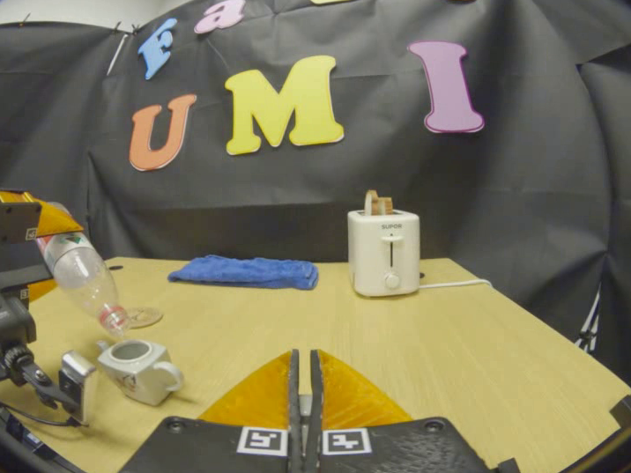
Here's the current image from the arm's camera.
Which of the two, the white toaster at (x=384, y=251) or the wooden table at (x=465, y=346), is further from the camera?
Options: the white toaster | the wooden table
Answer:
the white toaster
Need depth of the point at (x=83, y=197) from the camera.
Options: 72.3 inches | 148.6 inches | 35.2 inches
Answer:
35.2 inches
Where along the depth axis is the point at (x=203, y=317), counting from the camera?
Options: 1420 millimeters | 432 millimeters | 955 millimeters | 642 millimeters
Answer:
432 millimeters
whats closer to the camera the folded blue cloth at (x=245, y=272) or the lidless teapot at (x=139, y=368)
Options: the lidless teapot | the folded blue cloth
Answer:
the lidless teapot
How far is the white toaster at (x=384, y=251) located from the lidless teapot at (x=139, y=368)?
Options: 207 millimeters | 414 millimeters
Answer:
414 millimeters
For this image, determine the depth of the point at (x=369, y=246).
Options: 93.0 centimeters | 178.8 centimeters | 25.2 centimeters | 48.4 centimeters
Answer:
48.4 centimeters
